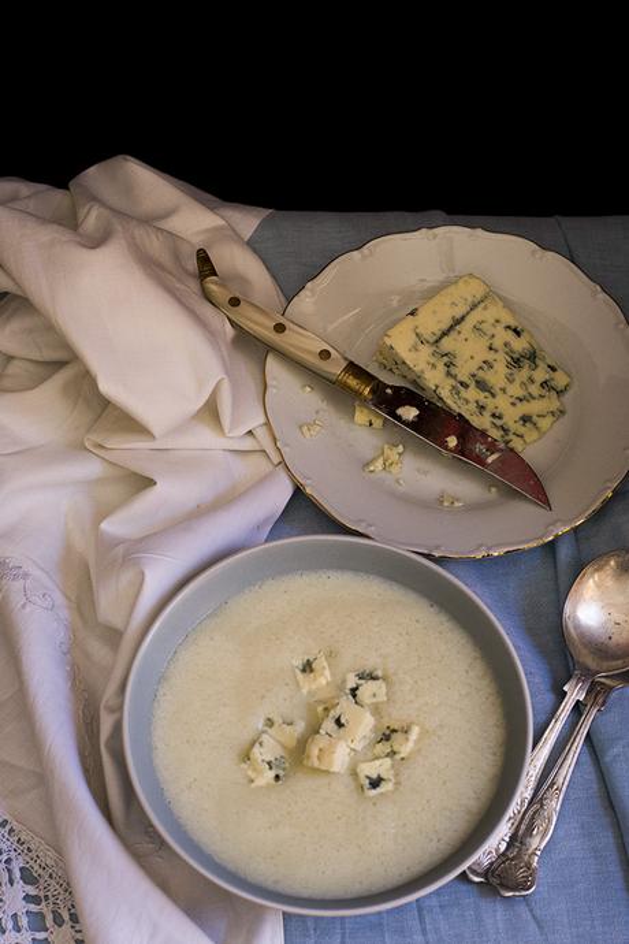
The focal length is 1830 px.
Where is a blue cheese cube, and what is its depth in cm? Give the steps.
Location: (265, 762)
Edge pixels: (263, 785), (268, 735)
Size in pixels = sqrt((268 - 263)^2 + (785 - 735)^2) = 50 px
Physical size: about 2.4 cm
Distance = focal length * physical size / size in pixels = 1830 * 2.4 / 50 = 87.8 cm
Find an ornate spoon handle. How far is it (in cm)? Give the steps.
Location: (532, 775)
Edge pixels: (477, 879), (581, 673)
Size in pixels = sqrt((581 - 477)^2 + (879 - 673)^2) = 231 px
Physical size: about 11.3 cm
Distance = focal length * physical size / size in pixels = 1830 * 11.3 / 231 = 89.5 cm
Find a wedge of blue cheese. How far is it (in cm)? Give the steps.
Location: (477, 363)
Edge pixels: (409, 313), (557, 419)
Size in pixels = sqrt((557 - 409)^2 + (419 - 313)^2) = 182 px
Physical size: about 10.1 cm
Distance = focal length * physical size / size in pixels = 1830 * 10.1 / 182 = 101.6 cm
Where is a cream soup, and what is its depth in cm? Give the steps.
Location: (309, 801)
Edge pixels: (153, 724), (503, 746)
Size in pixels = sqrt((503 - 153)^2 + (746 - 724)^2) = 351 px
Physical size: about 17.0 cm
Distance = focal length * physical size / size in pixels = 1830 * 17.0 / 351 = 88.6 cm
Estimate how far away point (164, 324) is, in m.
0.990
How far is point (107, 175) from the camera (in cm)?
109.9
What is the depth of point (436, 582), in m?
0.916
